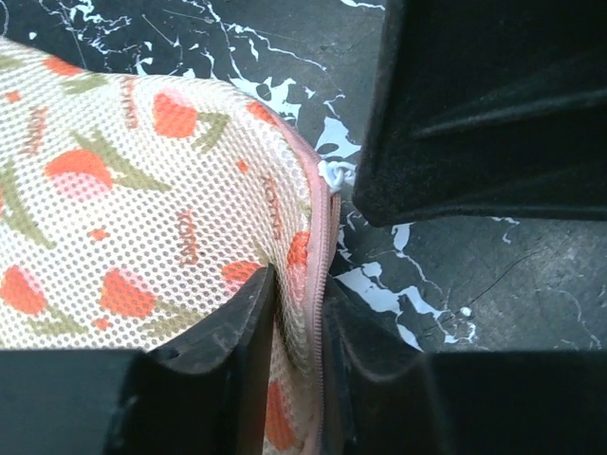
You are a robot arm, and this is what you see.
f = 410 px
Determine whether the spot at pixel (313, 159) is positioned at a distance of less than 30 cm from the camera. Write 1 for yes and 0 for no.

1

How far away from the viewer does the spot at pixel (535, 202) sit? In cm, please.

7.9

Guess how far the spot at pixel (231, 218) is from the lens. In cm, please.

14.7

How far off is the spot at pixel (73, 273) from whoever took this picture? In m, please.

0.158

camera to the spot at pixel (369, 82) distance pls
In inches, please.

7.5

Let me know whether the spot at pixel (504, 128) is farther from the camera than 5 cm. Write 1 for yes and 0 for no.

1

